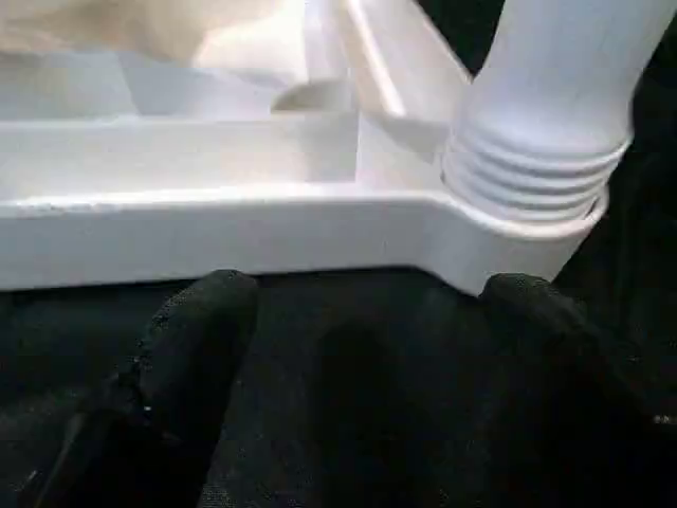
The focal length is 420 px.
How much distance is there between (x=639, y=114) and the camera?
0.316 m

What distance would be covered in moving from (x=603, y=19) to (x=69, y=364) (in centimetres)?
21.3

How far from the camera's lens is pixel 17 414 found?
14.4 centimetres

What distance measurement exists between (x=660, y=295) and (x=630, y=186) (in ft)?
0.295

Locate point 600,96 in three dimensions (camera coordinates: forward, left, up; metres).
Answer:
(0.129, -0.082, 0.049)

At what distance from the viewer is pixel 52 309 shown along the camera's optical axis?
0.177 metres

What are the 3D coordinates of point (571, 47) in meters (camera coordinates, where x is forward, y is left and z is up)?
(0.121, -0.068, 0.061)

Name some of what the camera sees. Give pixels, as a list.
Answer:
- threaded socket [529,174]

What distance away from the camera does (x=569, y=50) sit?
0.398 feet

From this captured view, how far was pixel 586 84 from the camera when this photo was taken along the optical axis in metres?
0.126

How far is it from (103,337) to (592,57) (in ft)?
0.647

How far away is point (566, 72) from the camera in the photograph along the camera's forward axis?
4.93 inches

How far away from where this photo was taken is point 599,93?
0.421ft

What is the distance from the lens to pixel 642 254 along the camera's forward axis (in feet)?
0.682
